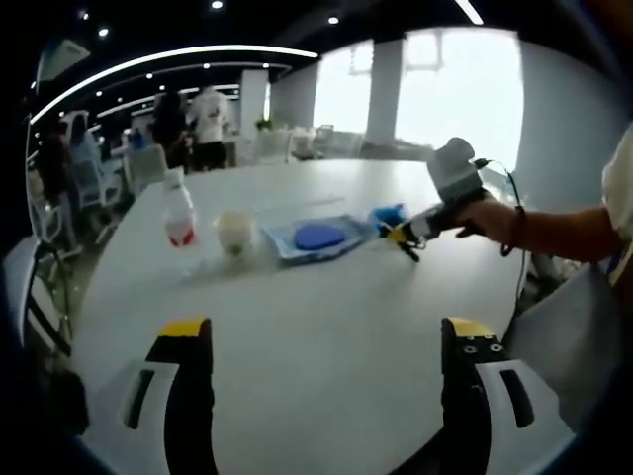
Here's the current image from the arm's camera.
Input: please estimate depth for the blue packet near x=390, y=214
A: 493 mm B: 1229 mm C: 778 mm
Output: A
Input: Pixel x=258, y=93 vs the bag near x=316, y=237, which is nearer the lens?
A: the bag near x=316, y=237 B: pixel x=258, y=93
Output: A
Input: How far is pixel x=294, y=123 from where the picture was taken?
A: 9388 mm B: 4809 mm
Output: B
